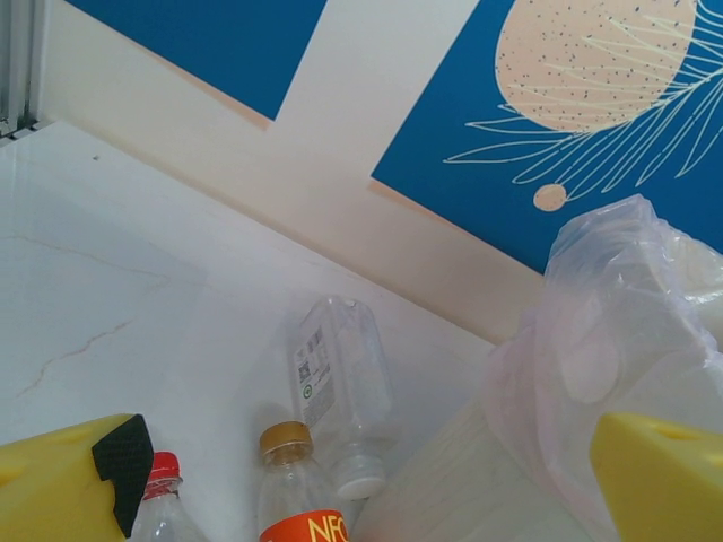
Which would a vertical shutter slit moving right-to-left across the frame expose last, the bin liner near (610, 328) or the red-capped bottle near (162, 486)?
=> The red-capped bottle
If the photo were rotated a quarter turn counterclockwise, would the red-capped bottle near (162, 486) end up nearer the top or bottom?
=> Bottom
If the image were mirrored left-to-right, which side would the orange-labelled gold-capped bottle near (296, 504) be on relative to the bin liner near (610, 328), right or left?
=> Right
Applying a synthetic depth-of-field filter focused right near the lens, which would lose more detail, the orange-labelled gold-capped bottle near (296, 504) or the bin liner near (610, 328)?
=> The orange-labelled gold-capped bottle
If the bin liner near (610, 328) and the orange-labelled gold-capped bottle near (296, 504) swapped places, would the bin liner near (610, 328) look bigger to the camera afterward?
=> No
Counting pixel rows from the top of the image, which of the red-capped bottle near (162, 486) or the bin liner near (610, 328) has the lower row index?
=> The bin liner
